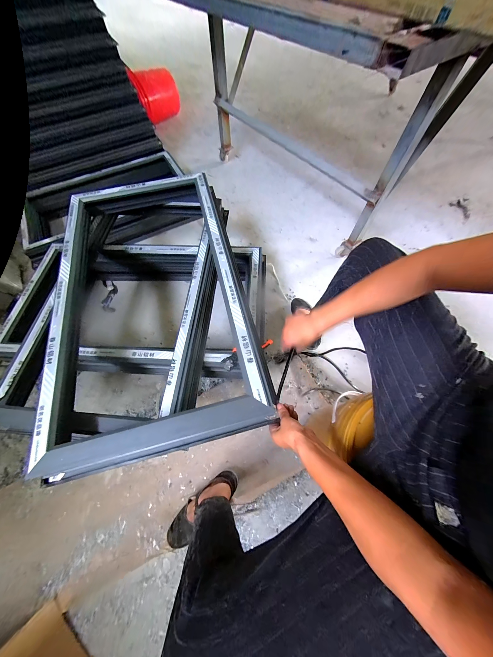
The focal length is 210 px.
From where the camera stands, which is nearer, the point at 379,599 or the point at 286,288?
the point at 379,599

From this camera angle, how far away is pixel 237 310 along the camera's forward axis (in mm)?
538

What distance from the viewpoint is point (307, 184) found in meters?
1.388

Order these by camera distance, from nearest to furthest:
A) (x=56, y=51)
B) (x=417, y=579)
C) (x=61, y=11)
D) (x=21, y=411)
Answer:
(x=417, y=579) < (x=21, y=411) < (x=61, y=11) < (x=56, y=51)

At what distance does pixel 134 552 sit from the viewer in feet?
2.085

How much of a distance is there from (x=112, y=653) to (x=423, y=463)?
941 millimetres

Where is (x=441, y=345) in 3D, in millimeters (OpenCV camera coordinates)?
(350, 31, 376)

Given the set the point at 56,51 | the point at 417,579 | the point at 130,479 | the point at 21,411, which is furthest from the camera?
the point at 56,51

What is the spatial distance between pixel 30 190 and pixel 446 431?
1.871 m

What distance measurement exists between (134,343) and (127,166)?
1.129 meters

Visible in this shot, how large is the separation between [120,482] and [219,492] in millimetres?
355

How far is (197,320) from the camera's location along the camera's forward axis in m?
0.660

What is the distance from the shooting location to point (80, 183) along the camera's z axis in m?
1.242

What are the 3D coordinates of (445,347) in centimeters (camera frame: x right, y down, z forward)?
(35.6, 3.3, 37.5)

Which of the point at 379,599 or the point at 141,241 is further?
the point at 141,241

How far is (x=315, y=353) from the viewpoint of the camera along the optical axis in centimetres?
87.6

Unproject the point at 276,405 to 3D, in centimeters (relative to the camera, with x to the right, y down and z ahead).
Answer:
(7.1, 18.6, 50.3)

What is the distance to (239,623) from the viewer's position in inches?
9.95

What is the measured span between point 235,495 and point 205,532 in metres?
0.298

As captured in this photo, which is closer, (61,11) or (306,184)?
(61,11)

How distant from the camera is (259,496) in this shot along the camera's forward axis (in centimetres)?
69.2

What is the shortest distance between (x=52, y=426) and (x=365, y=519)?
1.943ft

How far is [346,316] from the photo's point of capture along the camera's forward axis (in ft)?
1.407
